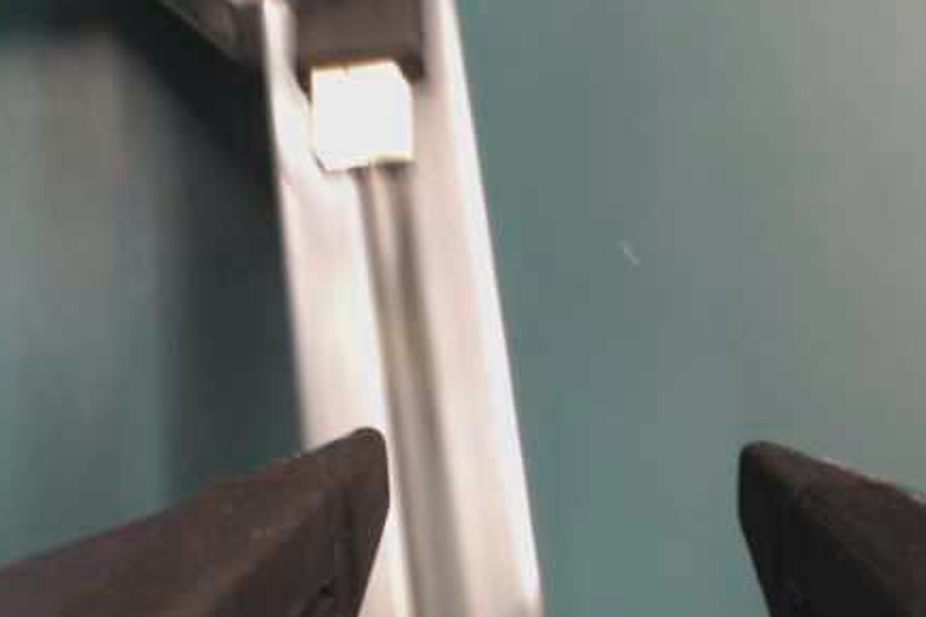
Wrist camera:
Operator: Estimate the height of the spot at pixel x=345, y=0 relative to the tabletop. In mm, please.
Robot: around 34 millimeters
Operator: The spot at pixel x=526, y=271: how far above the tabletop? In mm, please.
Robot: around 0 millimeters
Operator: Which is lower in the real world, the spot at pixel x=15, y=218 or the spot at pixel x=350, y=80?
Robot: the spot at pixel x=15, y=218
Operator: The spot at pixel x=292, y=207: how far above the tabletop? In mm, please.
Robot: around 29 millimeters
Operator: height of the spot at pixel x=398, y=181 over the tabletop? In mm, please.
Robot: around 30 millimeters
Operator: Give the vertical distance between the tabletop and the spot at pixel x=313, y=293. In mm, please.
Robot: around 29 millimeters
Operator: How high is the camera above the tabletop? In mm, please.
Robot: around 206 millimeters
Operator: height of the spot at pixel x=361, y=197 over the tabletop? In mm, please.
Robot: around 30 millimeters
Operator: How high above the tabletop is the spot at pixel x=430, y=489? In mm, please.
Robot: around 31 millimeters
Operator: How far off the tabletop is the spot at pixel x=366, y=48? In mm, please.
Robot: around 33 millimeters
